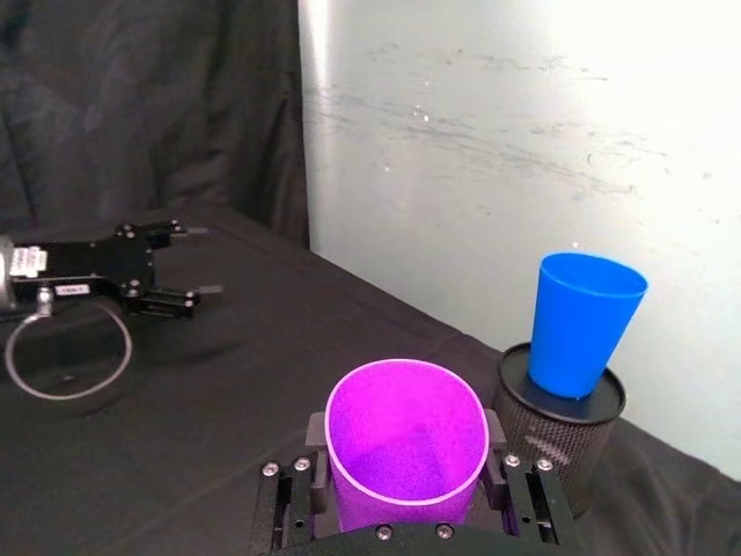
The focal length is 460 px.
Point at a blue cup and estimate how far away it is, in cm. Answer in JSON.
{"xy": [591, 294], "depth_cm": 25.7}
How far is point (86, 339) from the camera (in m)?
0.466
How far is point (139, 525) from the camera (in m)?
0.298
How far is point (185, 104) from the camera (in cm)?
80.1
